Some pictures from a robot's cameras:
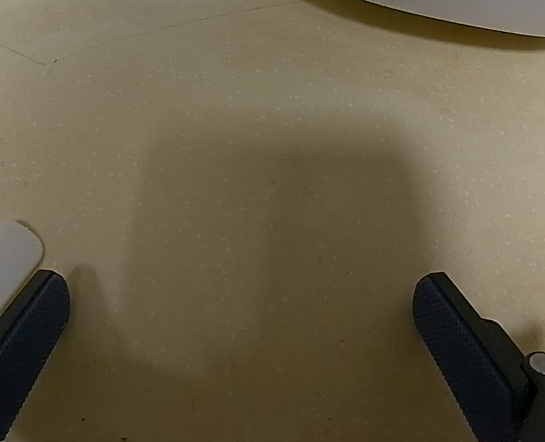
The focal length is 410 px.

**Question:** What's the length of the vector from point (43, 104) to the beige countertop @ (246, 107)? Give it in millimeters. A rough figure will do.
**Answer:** 85 millimeters

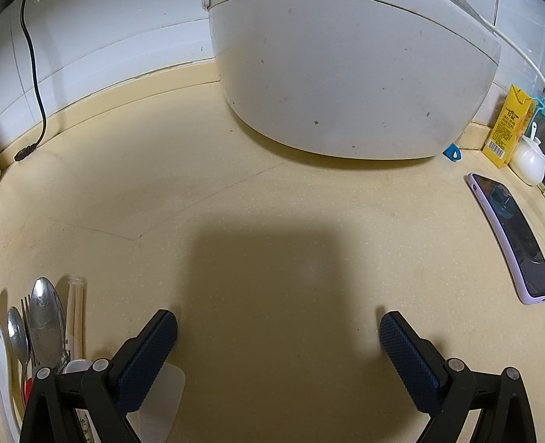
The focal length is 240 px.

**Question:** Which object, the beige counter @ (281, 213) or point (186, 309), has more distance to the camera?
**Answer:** the beige counter @ (281, 213)

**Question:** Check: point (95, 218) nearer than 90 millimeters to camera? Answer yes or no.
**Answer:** no

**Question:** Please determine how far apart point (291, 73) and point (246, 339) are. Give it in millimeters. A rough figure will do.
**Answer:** 142 millimeters

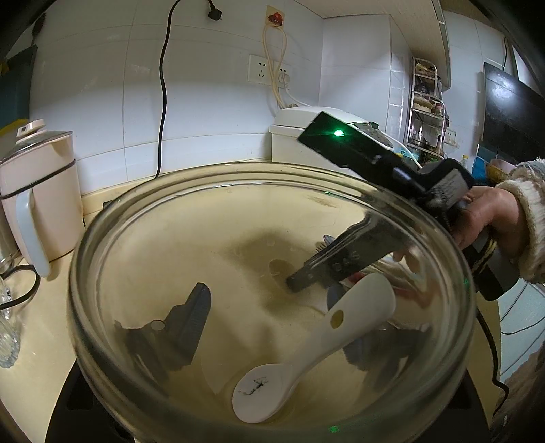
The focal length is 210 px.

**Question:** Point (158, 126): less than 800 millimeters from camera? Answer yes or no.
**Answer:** yes

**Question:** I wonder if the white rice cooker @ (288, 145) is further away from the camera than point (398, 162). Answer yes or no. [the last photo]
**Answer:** yes

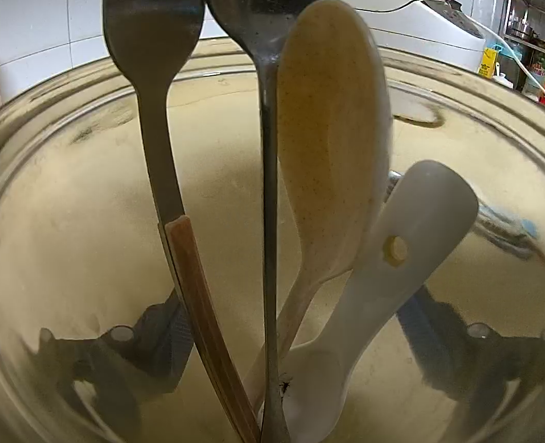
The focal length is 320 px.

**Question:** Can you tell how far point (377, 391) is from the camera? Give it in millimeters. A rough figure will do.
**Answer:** 142 millimeters

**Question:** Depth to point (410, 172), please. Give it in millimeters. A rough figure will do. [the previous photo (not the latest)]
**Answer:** 95 millimeters

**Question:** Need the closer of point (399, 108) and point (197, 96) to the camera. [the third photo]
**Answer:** point (197, 96)

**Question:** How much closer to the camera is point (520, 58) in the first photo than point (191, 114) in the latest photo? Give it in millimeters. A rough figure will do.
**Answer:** 229 millimeters

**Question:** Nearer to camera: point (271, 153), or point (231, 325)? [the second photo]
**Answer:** point (231, 325)

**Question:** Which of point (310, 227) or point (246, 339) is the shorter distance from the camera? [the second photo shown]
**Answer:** point (246, 339)

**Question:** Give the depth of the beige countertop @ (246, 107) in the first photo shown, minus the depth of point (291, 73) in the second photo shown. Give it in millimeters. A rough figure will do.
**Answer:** 33 millimeters

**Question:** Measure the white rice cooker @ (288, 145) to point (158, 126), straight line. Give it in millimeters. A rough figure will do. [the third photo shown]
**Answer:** 316 millimeters

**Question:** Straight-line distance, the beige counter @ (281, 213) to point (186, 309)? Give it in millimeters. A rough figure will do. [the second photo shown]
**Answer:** 83 millimeters

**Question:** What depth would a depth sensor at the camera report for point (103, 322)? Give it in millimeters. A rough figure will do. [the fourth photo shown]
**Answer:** 170 millimeters

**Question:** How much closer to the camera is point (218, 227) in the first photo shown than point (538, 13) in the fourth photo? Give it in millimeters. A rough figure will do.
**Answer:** 375 millimeters

